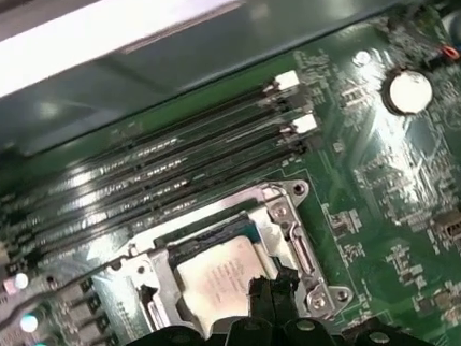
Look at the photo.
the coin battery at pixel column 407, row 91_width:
2.5 cm
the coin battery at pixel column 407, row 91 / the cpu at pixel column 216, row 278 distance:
12.6 cm
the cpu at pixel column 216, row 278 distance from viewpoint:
19.8 cm
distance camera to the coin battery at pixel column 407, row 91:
20.3 cm
